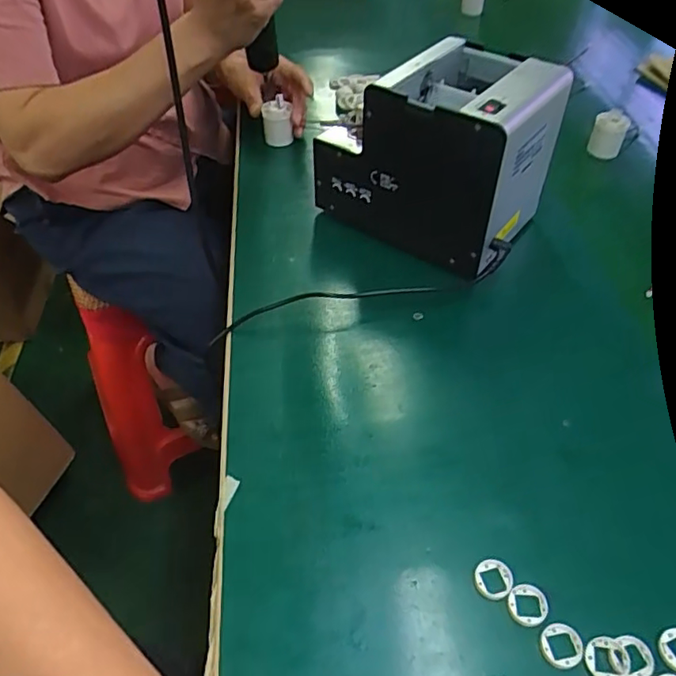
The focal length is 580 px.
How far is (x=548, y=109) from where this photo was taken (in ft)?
1.551

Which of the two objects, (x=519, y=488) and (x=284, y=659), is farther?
(x=519, y=488)

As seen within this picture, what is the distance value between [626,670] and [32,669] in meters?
0.298

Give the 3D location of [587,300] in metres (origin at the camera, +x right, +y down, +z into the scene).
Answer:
(0.230, -0.035, 0.539)

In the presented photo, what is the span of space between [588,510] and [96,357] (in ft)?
2.630

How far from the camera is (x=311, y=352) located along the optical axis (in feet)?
1.519

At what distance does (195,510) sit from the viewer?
1120 millimetres

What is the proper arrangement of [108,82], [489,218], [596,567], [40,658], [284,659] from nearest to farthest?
1. [40,658]
2. [284,659]
3. [596,567]
4. [489,218]
5. [108,82]

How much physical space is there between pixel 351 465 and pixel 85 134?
17.29 inches

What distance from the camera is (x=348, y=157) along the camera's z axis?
537 mm

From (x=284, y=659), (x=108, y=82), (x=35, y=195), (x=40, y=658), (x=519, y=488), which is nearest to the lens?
(x=40, y=658)

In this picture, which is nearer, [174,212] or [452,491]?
[452,491]

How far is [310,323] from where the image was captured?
48.6 centimetres

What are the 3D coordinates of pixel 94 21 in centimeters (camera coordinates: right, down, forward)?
(-26.8, -34.8, 64.2)

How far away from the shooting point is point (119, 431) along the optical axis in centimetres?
105.6

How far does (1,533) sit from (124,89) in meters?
0.439

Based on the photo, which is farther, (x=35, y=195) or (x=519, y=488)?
(x=35, y=195)

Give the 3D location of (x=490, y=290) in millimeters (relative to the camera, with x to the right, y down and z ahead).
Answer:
(133, -42, 511)

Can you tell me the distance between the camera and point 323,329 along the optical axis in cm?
49.0

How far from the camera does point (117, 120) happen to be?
578 mm

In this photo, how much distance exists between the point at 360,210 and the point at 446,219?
9.2 centimetres

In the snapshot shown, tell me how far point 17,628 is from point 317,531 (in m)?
0.166

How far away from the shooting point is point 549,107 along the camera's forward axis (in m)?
0.474
